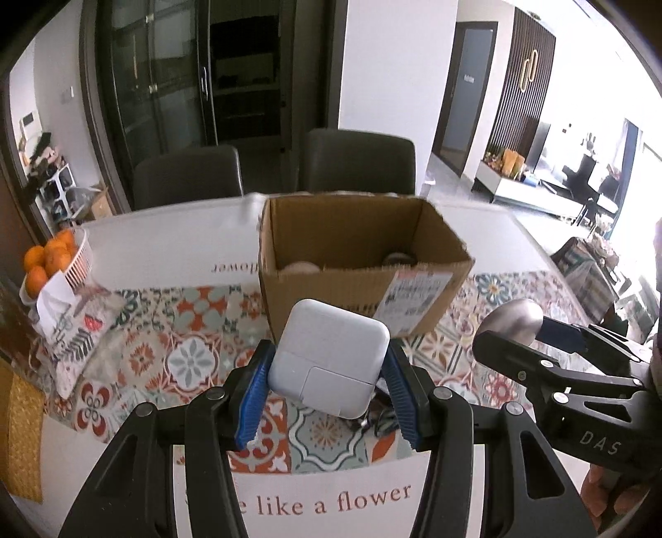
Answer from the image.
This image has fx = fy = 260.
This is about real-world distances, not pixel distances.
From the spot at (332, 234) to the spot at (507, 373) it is 318 mm.
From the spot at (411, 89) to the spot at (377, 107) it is 229 mm.
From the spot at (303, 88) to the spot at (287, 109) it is 180 mm.
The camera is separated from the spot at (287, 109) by 1309 mm.
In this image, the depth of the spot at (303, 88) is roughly 1181 mm.
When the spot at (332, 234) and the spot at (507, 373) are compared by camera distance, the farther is the spot at (332, 234).
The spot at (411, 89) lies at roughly 1044 mm from the camera.
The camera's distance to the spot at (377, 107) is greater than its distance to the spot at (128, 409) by 883 mm.
